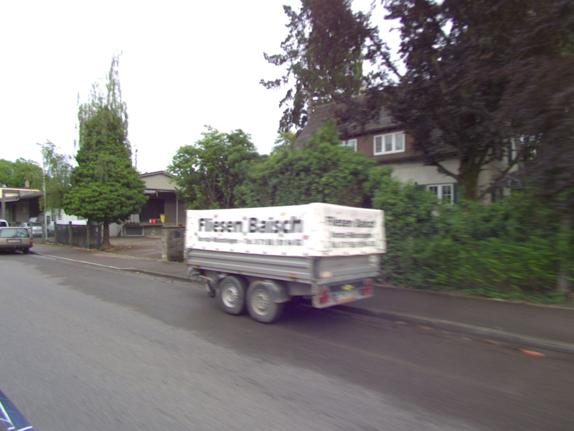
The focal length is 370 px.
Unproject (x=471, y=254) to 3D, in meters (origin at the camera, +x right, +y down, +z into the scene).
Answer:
(3.52, 0.72, 7.01)

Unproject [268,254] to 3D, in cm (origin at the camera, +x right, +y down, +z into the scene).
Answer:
(-28, 57, 553)

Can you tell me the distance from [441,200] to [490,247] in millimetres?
1452

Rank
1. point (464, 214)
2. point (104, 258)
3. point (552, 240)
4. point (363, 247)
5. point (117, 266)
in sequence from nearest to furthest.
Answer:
point (363, 247), point (552, 240), point (464, 214), point (117, 266), point (104, 258)

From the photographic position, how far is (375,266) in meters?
5.93

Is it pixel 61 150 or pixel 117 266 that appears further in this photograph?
pixel 61 150

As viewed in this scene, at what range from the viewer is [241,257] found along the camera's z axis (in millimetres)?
5982

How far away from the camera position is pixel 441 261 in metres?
7.59

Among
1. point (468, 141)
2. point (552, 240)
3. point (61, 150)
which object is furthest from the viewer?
point (61, 150)

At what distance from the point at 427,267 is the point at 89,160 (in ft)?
62.4

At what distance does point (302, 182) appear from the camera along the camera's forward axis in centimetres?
971

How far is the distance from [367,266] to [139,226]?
3530cm

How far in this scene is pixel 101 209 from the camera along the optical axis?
19.4 meters

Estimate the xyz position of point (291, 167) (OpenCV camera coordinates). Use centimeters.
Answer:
(13, -124, 984)

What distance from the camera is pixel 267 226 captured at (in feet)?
18.1

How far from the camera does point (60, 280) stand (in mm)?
10257

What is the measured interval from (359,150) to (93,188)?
49.8 feet

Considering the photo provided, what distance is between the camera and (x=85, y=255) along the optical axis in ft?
60.1

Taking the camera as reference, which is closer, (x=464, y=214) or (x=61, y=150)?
(x=464, y=214)

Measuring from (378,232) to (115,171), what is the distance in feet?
58.8

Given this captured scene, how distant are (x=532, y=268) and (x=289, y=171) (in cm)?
626

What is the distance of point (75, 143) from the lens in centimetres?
1950

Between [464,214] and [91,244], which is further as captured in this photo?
[91,244]
